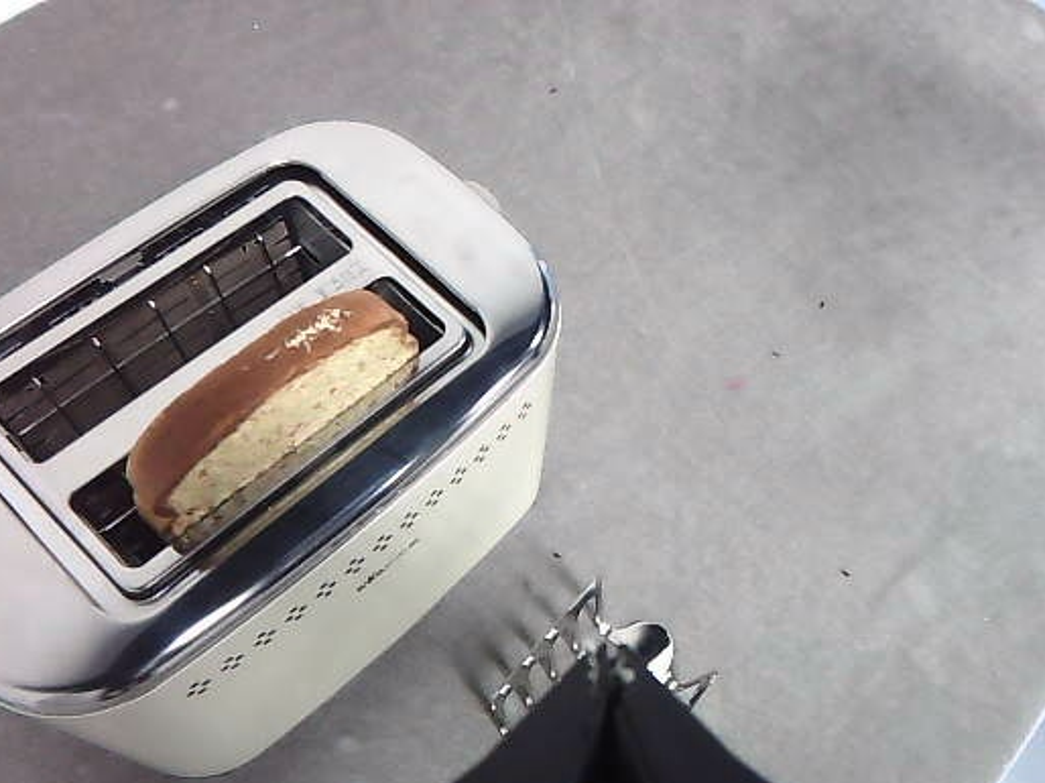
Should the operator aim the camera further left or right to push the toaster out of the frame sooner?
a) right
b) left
a
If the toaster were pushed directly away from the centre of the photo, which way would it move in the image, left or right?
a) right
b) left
b
